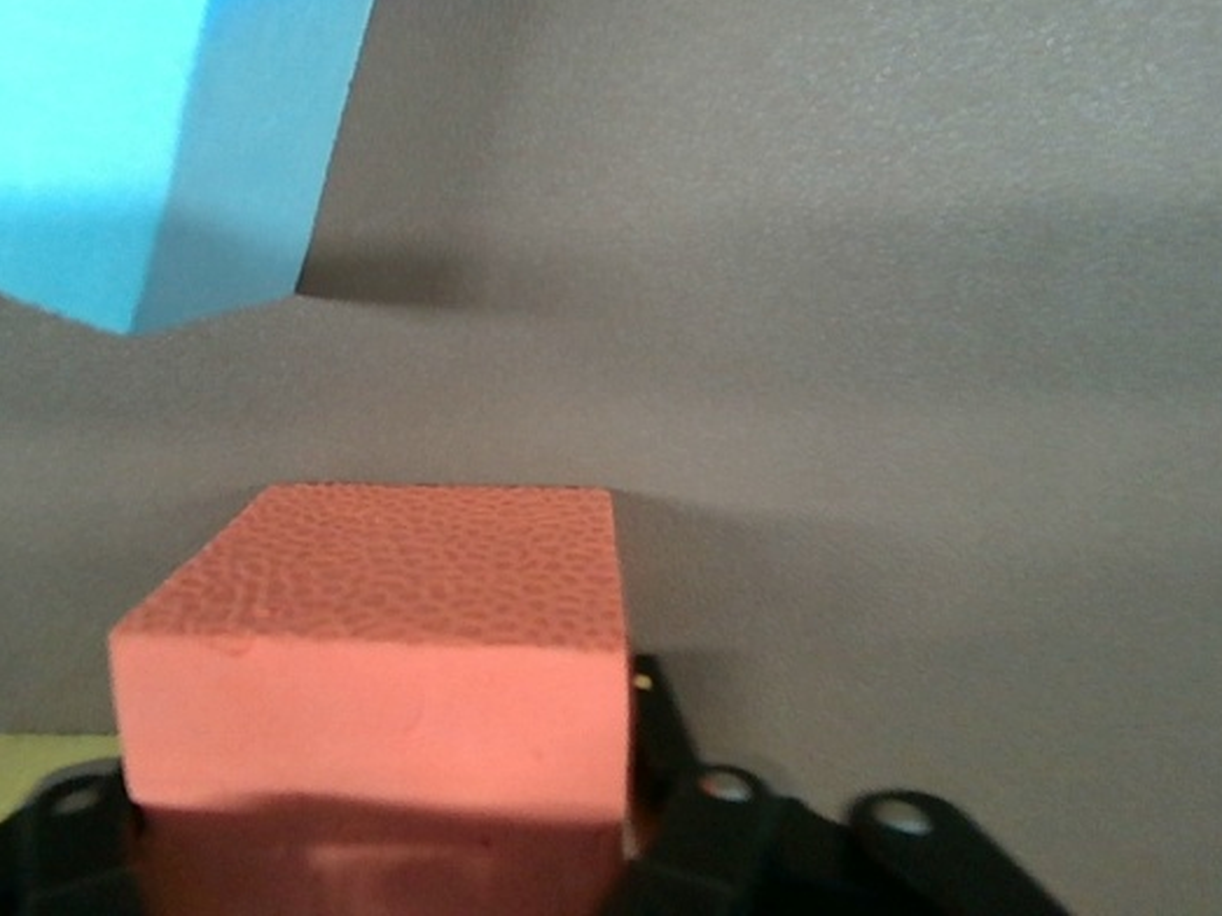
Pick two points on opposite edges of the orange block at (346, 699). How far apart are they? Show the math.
True size ≈ 5.8 cm
Edges: (115, 699), (627, 699)
Size in pixels = 627 − 115 = 512 px
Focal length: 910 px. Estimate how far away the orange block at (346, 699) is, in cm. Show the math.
Depth = focal length × true size ÷ size in pixels = 910 × 5.8 ÷ 512 = 10.3 cm
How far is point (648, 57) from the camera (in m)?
0.144
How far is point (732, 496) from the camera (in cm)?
15.3
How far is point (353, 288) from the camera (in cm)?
15.4
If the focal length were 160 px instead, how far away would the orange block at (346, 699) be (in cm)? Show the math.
Depth = focal length × true size ÷ size in pixels = 160 × 5.8 ÷ 512 = 1.8 cm
